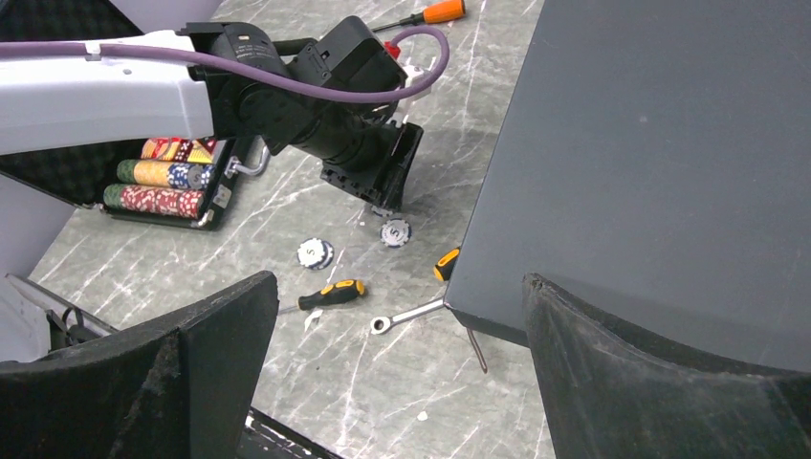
Tell me the sideways distance I'd have to cover to line up with the wrench at column 381, row 324. Answer: Left by 3.2 cm.
Check the distance from my fingertips to the yellow-handled screwdriver at column 344, row 291. Answer: ~35.3 cm.
If I'm looking through this camera, how far away is the wrench at column 381, row 324? Answer: ~48.8 cm.
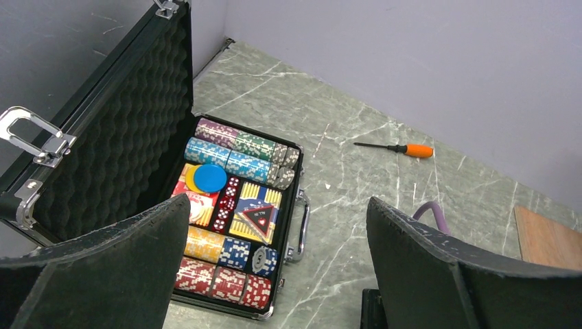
Tell me the sideways distance I'd have to cover to line up with the black case at column 99, row 174. Answer: Left by 17.9 cm.
If I'm looking through this camera, how far away is the black case at column 99, row 174? Answer: ~28.4 cm.
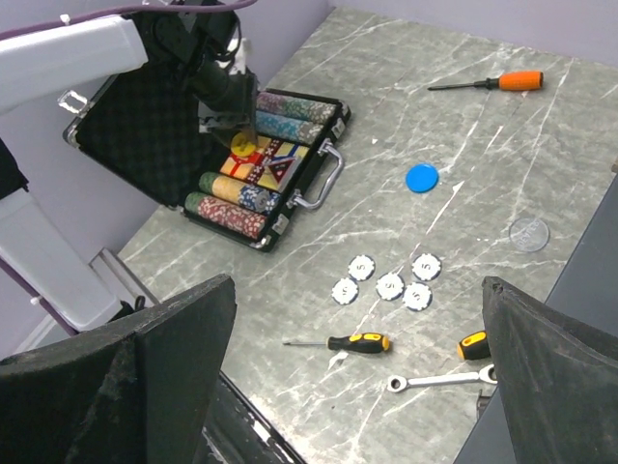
Tell me the sideways distance I'd have to cover to line up with the black-and-yellow-handled screwdriver at column 372, row 343. Answer: Right by 0.5 cm.
If I'm looking through this camera, how far away is the black-and-yellow-handled screwdriver at column 372, row 343? Answer: ~53.1 cm.
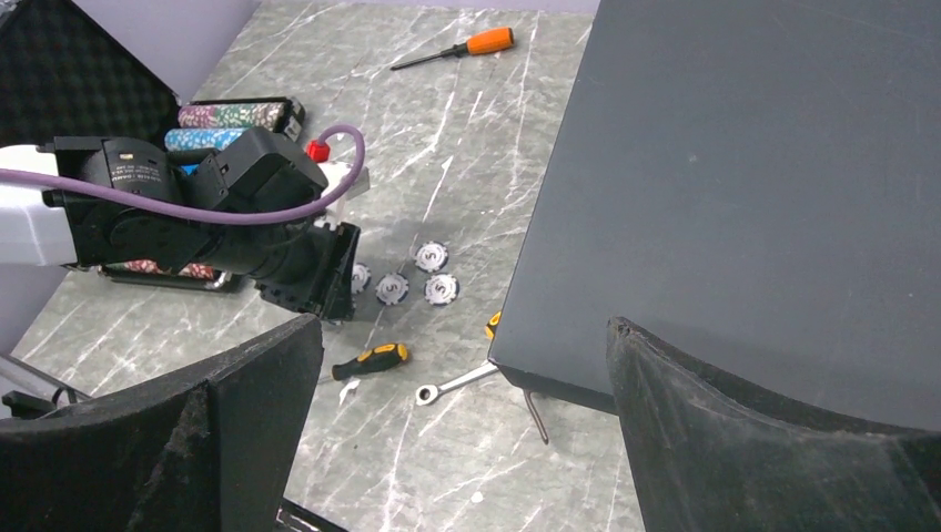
Tell me the sideways distance I'd have to cover to line up with the wrench at column 429, row 392. Answer: Left by 4.5 cm.
If I'm looking through this camera, how far away is the wrench at column 429, row 392? Answer: ~49.5 cm.
